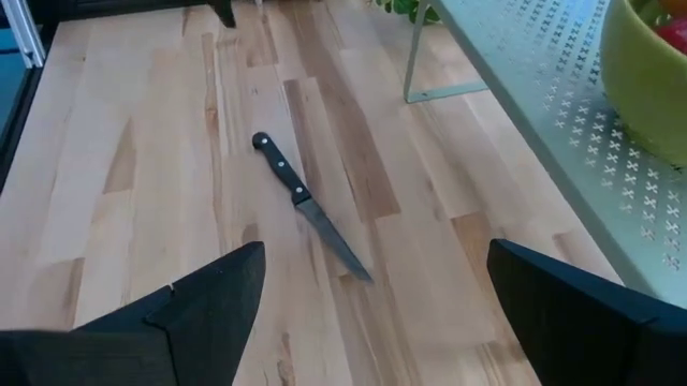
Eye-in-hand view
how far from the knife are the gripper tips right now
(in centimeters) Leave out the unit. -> 25.4
